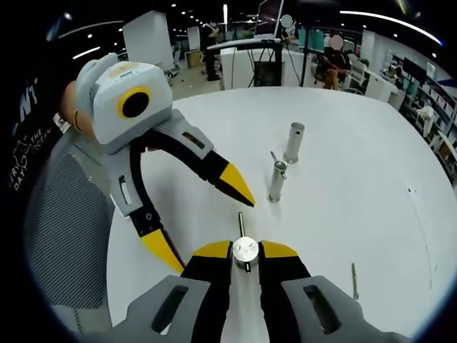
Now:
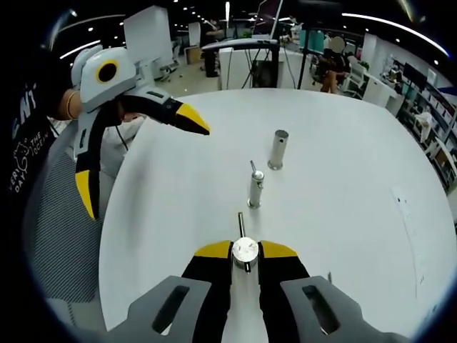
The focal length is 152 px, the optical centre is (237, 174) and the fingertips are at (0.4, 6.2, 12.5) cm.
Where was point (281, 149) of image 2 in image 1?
[297, 141]
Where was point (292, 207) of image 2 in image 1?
[311, 200]
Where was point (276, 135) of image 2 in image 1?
[292, 127]
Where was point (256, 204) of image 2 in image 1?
[276, 197]
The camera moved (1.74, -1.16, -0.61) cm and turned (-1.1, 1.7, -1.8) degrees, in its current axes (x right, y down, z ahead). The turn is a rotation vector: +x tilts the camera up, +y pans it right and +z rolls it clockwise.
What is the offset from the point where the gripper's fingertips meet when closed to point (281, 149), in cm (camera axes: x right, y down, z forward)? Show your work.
In image 1: (297, 141)
Lens distortion: too large to triangulate
Depth ~ 20.6 cm
Right of the camera ~ 6.2 cm
Down from the camera ~ -3.6 cm
Offset = (right, down, depth) - fingertips = (6.2, -3.6, 20.6) - (0.4, 6.2, 12.5) = (5.8, -9.8, 8.1) cm
Between the fingers? no
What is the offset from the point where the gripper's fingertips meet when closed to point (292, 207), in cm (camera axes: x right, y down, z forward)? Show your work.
In image 1: (311, 200)
Lens distortion: too large to triangulate
Depth ~ 19.8 cm
Right of the camera ~ 7.6 cm
Down from the camera ~ 4.6 cm
Offset = (right, down, depth) - fingertips = (7.6, 4.6, 19.8) - (0.4, 6.2, 12.5) = (7.2, -1.6, 7.3) cm
Between the fingers? no
